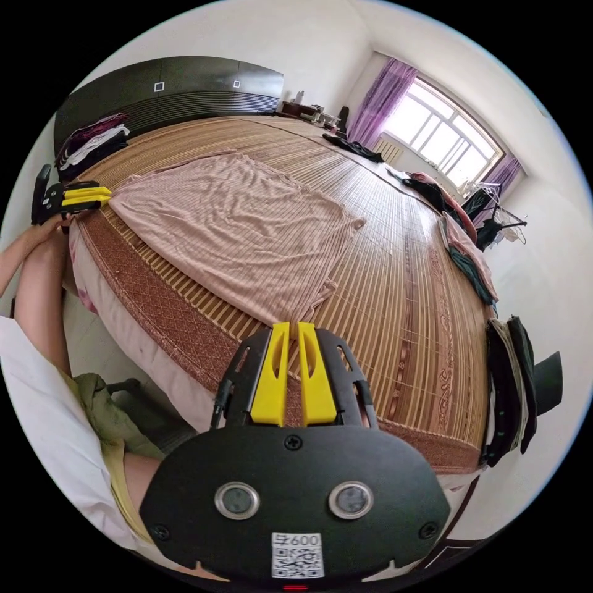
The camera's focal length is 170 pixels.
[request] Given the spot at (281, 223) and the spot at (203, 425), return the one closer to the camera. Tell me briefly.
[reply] Pretty sure it's the spot at (203, 425).
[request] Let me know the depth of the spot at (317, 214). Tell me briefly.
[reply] Depth: 36.2 centimetres.
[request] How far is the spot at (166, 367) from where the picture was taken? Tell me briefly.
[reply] 17.0 centimetres.
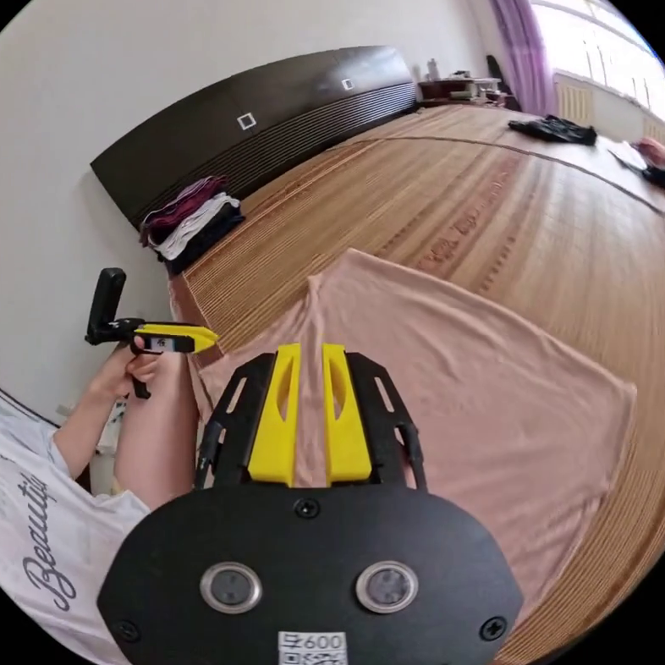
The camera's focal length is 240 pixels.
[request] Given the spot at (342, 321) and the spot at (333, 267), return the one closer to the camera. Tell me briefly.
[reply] Pretty sure it's the spot at (342, 321).
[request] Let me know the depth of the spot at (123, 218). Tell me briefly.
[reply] Depth: 82.8 centimetres.
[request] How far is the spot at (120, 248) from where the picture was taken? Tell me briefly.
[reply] 88.7 centimetres.
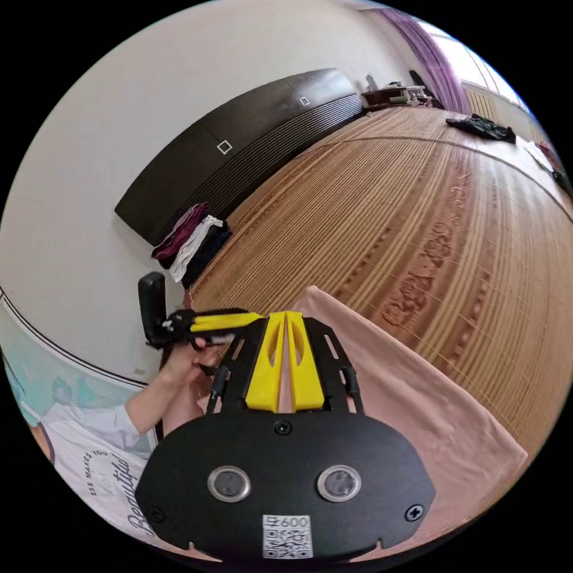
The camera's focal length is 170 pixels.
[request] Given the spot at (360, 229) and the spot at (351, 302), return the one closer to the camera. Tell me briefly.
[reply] Pretty sure it's the spot at (351, 302).
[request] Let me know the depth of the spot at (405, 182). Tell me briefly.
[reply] Depth: 32.5 centimetres.
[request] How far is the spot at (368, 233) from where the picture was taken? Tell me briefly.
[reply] 32.5 centimetres.
